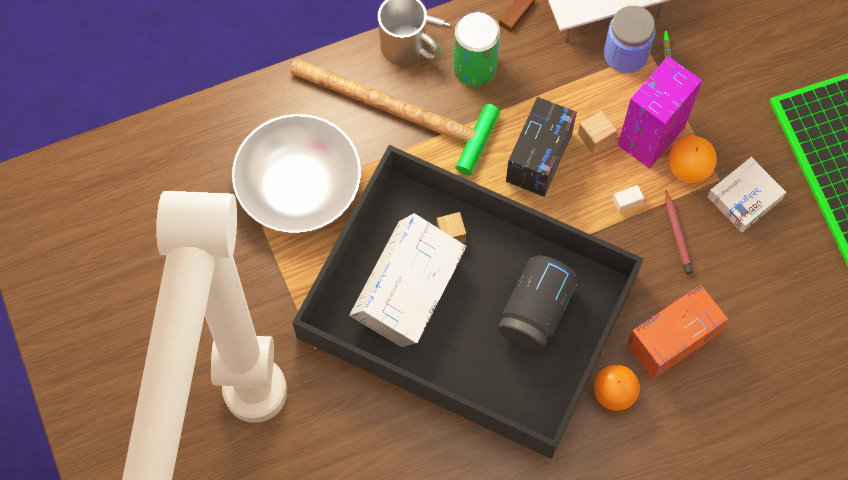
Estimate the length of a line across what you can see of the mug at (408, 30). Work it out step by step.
Physical size ≈ 7.2 cm
Edges: (379, 34), (426, 29)
Apparent size = √((426 − 379)² + (34 − 29)²) = 47 px
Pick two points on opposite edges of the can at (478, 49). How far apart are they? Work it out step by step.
Physical size ≈ 6.4 cm
Edges: (454, 49), (498, 49)
Apparent size = 498 − 454 = 44 px
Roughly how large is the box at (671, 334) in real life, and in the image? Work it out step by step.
Physical size ≈ 13.4 cm
Edges: (637, 358), (716, 304)
Apparent size = √((716 − 637)² + (358 − 304)²) = 96 px
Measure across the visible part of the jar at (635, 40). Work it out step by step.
Physical size ≈ 6.5 cm
Edges: (608, 33), (651, 44)
Apparent size = √((651 − 608)² + (44 − 33)²) = 44 px
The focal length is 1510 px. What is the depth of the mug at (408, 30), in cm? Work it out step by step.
Distance from the camera = focal length × physical size ÷ apparent size = 1510 × 7.2 ÷ 47 = 231.3 cm
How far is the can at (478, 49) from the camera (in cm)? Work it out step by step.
Distance from the camera = focal length × physical size ÷ apparent size = 1510 × 6.4 ÷ 44 = 219.6 cm
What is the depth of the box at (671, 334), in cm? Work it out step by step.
Distance from the camera = focal length × physical size ÷ apparent size = 1510 × 13.4 ÷ 96 = 210.8 cm
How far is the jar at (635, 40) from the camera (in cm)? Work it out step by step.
Distance from the camera = focal length × physical size ÷ apparent size = 1510 × 6.5 ÷ 44 = 223.1 cm
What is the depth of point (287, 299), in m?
2.181
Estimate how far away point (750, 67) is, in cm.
231.0
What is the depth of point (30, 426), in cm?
293.0
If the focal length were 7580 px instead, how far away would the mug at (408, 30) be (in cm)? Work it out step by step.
Distance from the camera = focal length × physical size ÷ apparent size = 7580 × 7.2 ÷ 47 = 1161.2 cm
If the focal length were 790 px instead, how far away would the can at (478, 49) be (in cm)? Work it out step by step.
Distance from the camera = focal length × physical size ÷ apparent size = 790 × 6.4 ÷ 44 = 114.9 cm
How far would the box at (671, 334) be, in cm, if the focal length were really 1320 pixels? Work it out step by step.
Distance from the camera = focal length × physical size ÷ apparent size = 1320 × 13.4 ÷ 96 = 184.2 cm
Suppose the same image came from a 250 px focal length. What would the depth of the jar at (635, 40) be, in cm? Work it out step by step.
Distance from the camera = focal length × physical size ÷ apparent size = 250 × 6.5 ÷ 44 = 36.9 cm
